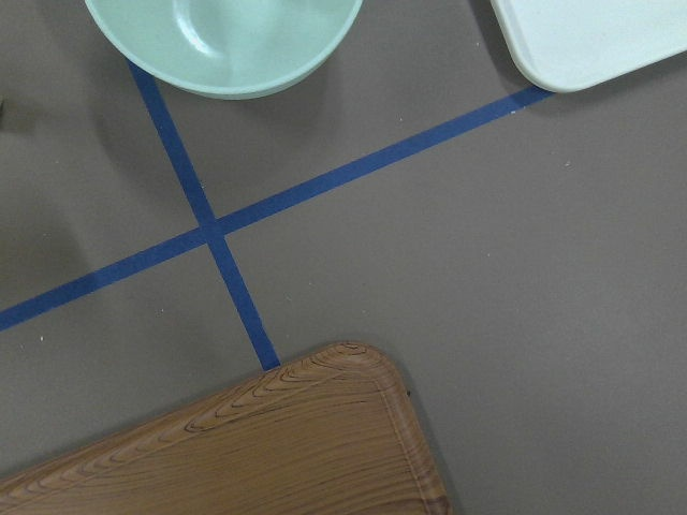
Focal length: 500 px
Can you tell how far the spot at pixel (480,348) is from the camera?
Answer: 11.5 inches
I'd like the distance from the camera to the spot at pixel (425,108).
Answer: 11.4 inches
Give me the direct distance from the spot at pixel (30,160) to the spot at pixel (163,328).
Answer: 4.6 inches
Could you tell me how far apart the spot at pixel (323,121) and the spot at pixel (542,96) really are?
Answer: 5.2 inches
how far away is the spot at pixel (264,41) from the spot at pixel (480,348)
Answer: 8.4 inches
